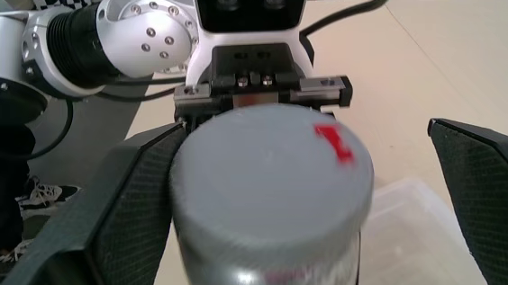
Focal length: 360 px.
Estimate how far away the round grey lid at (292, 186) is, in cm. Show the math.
True span ~ 4.5 cm
Edges: (171, 186), (372, 186)
Span in pixels = 372 - 171 = 201 px
Distance = focal length * true span / span in pixels = 360 * 4.5 / 201 = 8.1 cm
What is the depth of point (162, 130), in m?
0.084
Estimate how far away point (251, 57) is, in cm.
15.6
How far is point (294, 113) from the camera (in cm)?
9.9
